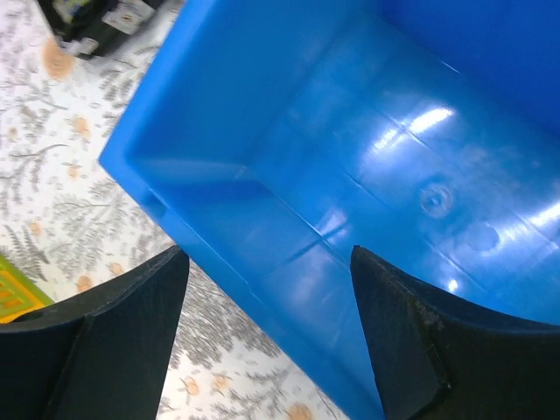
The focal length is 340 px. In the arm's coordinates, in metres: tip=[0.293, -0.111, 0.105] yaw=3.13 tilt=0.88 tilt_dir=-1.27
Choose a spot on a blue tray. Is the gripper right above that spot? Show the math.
Blue tray: pixel (290, 133)
Spot straight below the gripper: (294, 244)
Error right in the image ≈ -0.018 m
Error up in the image ≈ 0.067 m
Image right, in the arm's axes = (cos(yaw), sin(yaw)) = (cos(3.13), sin(3.13)) = (-1.000, 0.012)
Image up, in the arm's axes = (-sin(yaw), cos(yaw)) = (-0.012, -1.000)
Move = error right × image right + error up × image up = -0.018 × (-1.000, 0.012) + 0.067 × (-0.012, -1.000) = (0.017, -0.067) m
Target = tip + move = (0.293, -0.111) + (0.017, -0.067) = (0.310, -0.178) m
Length of the move = √(0.017² + (-0.067)²) = 0.069 m
Lined up (within 0.02 m)? 0.069 ≥ 0.02, so no
